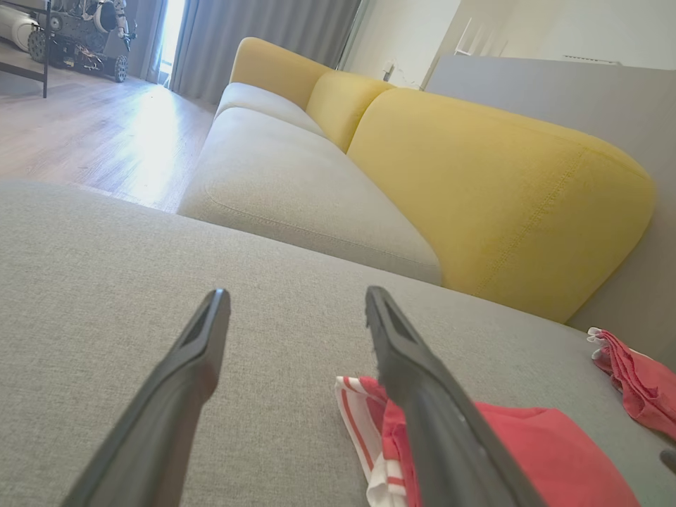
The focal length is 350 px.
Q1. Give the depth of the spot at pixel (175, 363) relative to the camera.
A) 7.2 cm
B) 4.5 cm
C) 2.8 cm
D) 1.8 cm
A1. A

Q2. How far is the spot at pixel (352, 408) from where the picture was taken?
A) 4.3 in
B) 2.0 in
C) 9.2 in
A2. C

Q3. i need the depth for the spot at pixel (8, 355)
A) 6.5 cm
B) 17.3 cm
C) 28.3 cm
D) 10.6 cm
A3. B

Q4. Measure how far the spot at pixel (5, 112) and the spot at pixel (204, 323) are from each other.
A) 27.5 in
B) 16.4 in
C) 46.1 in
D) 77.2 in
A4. D

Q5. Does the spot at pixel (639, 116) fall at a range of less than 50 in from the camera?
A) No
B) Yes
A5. B

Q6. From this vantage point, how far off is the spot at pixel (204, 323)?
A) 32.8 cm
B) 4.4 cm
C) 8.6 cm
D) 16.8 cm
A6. C

